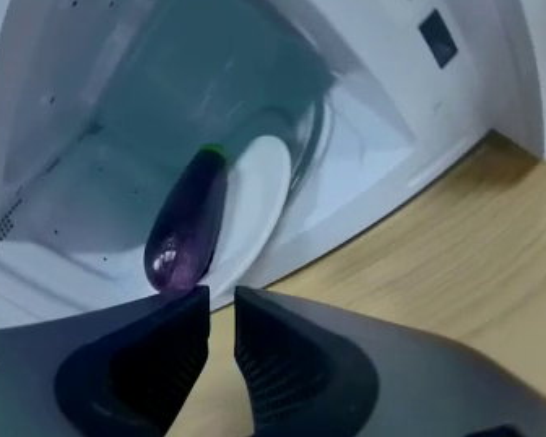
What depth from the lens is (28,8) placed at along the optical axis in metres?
0.04

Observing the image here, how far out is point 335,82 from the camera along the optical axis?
176 millimetres

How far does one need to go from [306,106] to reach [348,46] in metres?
0.14

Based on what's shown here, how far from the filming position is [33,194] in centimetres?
18.7

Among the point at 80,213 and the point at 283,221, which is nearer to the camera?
the point at 283,221

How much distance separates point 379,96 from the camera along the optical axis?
0.10 m

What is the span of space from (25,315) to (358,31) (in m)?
0.30

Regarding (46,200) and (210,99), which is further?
(210,99)

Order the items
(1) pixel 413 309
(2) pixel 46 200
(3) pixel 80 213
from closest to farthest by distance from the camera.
(1) pixel 413 309 → (2) pixel 46 200 → (3) pixel 80 213

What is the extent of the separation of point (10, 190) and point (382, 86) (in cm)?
29.6

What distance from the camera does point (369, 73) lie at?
0.09 meters

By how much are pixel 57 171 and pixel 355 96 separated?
1.070 feet

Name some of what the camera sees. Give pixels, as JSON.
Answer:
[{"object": "eggplant", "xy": [186, 221]}, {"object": "white plate", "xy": [262, 181]}]

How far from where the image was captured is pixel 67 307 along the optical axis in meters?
0.18

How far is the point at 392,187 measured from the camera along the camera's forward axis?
13.2 cm

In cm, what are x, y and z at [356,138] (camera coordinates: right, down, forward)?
(5.3, -4.7, 14.7)

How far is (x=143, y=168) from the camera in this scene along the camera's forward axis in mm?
356

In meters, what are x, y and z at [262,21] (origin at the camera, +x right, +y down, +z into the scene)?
(-0.002, -0.233, 0.238)
